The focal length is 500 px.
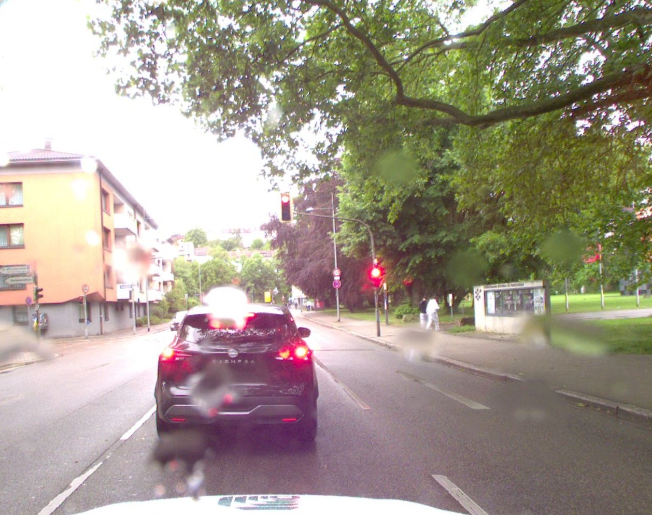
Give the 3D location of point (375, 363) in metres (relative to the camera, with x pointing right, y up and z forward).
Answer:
(1.21, -2.80, 13.42)

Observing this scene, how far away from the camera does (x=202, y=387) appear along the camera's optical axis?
502 cm

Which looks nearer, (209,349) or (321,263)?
(209,349)

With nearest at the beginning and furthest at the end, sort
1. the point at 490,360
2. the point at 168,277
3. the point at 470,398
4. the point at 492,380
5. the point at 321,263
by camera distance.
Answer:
the point at 470,398, the point at 492,380, the point at 490,360, the point at 321,263, the point at 168,277

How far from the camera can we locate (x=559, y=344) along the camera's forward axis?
14285 millimetres

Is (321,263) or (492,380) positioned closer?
(492,380)

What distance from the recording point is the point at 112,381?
10.4m

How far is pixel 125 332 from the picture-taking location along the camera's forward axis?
35.8 meters

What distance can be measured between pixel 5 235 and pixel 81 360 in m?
21.4

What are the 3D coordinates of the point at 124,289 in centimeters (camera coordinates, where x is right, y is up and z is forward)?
(-1593, -243, 3748)

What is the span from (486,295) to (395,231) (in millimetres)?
13905

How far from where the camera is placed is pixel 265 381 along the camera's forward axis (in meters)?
5.11

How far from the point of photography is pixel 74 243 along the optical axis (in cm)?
3192

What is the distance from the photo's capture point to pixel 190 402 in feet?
15.9

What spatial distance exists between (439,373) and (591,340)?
189 inches

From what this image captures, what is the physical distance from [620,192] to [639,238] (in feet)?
12.6

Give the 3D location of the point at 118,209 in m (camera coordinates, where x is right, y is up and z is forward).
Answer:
(-18.22, 4.11, 42.08)

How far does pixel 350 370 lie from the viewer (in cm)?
1206

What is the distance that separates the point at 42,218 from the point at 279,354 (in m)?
32.5

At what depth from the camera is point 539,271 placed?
39.4 metres

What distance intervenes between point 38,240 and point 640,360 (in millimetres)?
32928

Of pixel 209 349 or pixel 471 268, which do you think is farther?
pixel 471 268

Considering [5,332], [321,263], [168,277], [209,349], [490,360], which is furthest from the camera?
[168,277]
